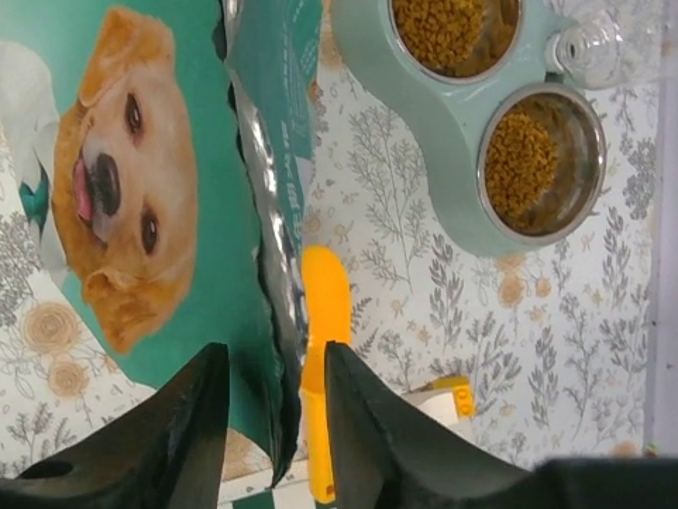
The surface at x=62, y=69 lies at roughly twenty-three centimetres from the camera.
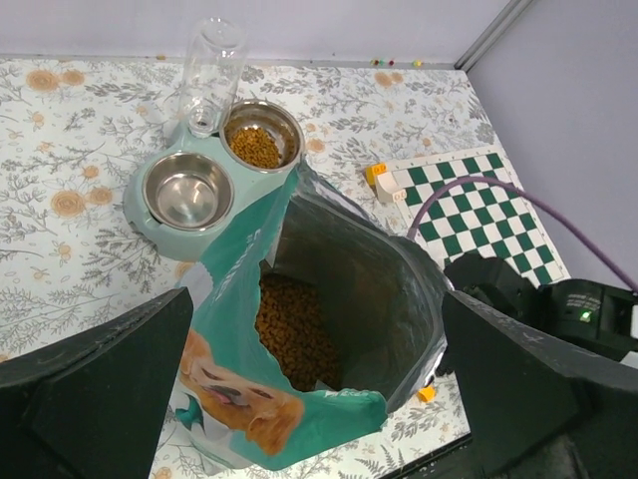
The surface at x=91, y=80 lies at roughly sixty-five centimetres from the camera.
